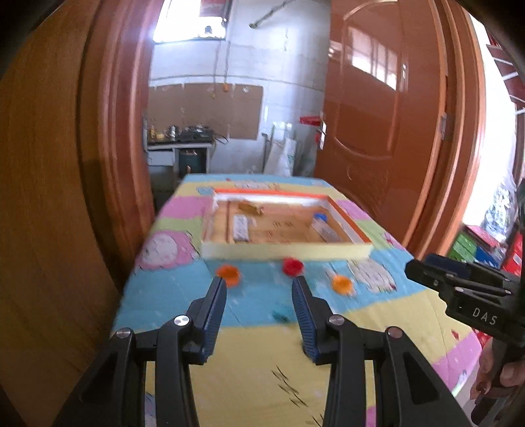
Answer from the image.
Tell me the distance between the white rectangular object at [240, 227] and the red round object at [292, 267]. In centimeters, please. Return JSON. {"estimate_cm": 12.3}
